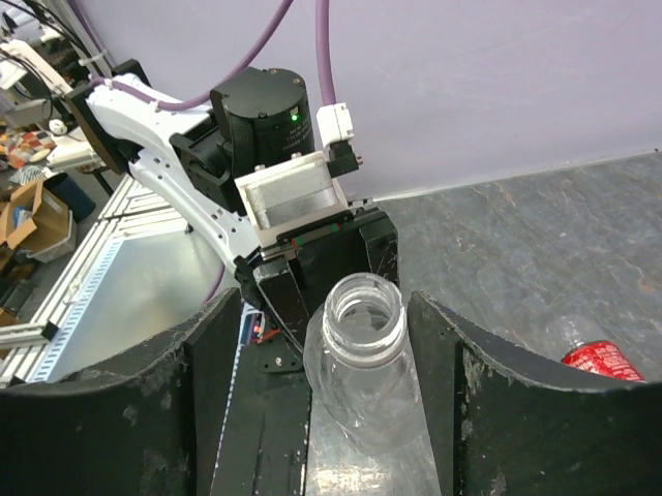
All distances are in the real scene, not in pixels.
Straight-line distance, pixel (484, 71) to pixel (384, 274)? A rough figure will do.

approximately 55 centimetres

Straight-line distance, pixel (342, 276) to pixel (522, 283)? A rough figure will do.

approximately 39 centimetres

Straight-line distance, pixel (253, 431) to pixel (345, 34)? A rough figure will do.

approximately 59 centimetres

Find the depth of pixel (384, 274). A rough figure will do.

approximately 26 centimetres

